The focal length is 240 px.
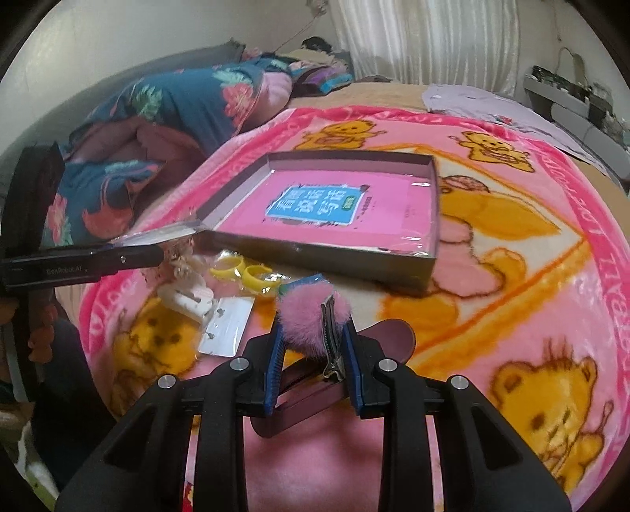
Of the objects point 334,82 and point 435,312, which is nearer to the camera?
point 435,312

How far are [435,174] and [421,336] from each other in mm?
216

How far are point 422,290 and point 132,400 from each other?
31.1 centimetres

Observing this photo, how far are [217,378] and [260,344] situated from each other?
0.03 metres

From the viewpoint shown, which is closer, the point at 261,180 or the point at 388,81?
the point at 261,180

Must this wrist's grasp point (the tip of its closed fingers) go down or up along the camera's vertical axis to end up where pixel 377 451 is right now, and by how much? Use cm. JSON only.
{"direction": "down", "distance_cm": 9.1}

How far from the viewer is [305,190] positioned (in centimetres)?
36.2

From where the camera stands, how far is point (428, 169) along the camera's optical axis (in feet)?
1.06

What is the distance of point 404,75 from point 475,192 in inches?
99.85

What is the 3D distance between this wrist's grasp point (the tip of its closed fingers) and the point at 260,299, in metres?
0.11

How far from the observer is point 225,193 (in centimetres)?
35.7

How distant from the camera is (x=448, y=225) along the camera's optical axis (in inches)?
10.22

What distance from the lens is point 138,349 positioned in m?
0.20

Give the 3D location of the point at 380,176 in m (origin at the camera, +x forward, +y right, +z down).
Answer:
(0.355, 0.106, -0.130)

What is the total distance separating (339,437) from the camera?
0.13 metres

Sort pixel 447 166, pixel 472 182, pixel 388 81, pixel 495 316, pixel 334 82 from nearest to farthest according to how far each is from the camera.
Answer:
pixel 495 316, pixel 472 182, pixel 447 166, pixel 334 82, pixel 388 81

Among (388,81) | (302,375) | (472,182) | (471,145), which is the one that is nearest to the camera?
(302,375)

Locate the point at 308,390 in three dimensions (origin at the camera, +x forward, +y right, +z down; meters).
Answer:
(0.100, -0.002, 0.061)

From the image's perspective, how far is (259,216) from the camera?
0.33 m

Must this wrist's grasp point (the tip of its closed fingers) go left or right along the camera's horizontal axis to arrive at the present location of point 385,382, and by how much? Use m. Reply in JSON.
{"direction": "right", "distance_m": 0.024}

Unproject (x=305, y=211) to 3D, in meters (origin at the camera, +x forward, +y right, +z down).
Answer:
(0.317, -0.009, -0.063)

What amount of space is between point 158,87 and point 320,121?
18.33 inches

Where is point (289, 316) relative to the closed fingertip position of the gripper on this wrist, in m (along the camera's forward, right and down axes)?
(-0.025, -0.011, -0.011)

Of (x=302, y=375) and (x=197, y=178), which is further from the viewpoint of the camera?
(x=197, y=178)

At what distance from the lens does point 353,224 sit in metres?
0.28

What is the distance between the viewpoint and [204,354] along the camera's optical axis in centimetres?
18.0

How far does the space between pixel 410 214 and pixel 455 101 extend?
90.2 cm
